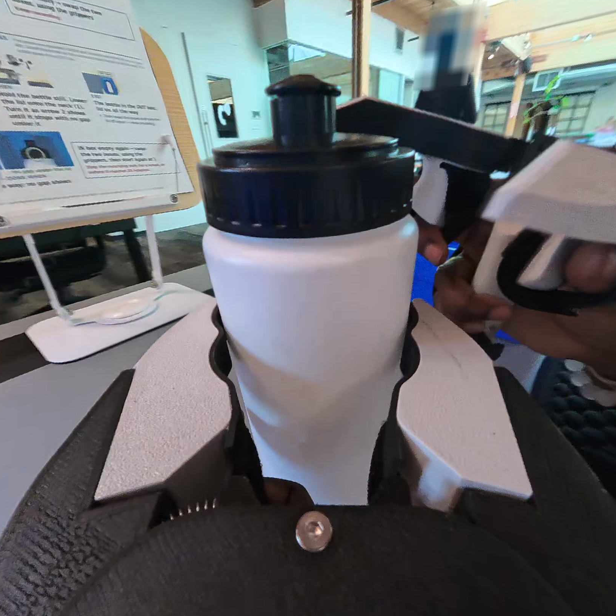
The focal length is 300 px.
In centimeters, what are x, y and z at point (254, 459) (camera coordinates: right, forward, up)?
(-2.9, 16.3, -8.3)

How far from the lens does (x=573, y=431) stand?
213mm

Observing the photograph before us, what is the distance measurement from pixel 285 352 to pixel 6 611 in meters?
0.068

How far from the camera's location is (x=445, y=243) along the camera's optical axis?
15.9cm

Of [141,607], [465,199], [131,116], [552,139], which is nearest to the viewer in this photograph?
[141,607]

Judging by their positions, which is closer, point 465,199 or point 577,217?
point 577,217

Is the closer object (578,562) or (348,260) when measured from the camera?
(578,562)

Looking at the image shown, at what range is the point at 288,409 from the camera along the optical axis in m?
0.103

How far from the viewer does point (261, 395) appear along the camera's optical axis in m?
0.107

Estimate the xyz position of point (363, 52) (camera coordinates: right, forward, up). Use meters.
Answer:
(0.722, 4.079, 3.277)

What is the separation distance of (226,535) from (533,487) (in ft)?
0.188

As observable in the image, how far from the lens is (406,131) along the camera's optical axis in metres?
0.132

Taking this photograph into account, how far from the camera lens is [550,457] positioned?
0.200 feet

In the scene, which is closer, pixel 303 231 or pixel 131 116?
pixel 303 231

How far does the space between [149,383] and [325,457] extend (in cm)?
6.7

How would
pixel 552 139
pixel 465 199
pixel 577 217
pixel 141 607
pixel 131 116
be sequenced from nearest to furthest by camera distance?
pixel 141 607 → pixel 577 217 → pixel 552 139 → pixel 465 199 → pixel 131 116

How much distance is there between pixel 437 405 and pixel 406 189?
0.057 meters

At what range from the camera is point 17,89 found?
0.347 m

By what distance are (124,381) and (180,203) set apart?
44.9 cm

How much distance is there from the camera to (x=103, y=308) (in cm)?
49.7

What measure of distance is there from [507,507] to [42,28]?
57.1cm

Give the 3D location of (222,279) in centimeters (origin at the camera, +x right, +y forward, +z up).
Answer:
(-2.5, 9.0, 0.8)

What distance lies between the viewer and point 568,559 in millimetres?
46
